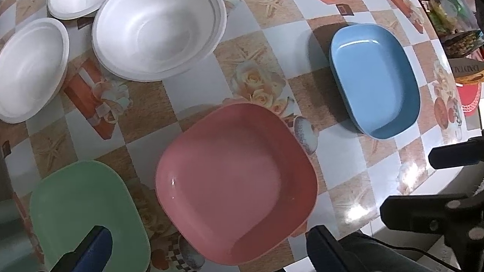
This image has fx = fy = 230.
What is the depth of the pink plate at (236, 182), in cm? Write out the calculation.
Actual span ≈ 15.3 cm
Opposite edges: (177, 228), (296, 140)
Span in the image = √((296 − 177)² + (228 − 140)²) = 148 px
Distance = focal length × actual span / span in the image = 230 × 15.3 / 148 = 23.8 cm
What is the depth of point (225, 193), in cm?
24.7
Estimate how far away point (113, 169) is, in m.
0.247
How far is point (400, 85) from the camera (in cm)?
22.8
